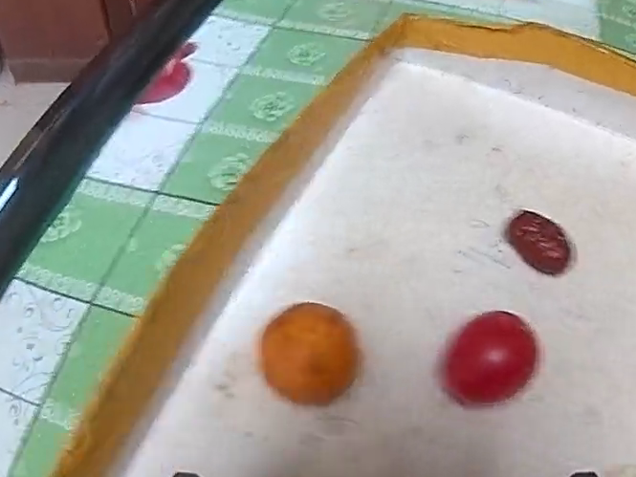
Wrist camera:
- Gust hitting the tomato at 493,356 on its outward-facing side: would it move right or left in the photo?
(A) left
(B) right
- A
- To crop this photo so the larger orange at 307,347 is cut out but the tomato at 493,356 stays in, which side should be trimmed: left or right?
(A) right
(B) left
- B
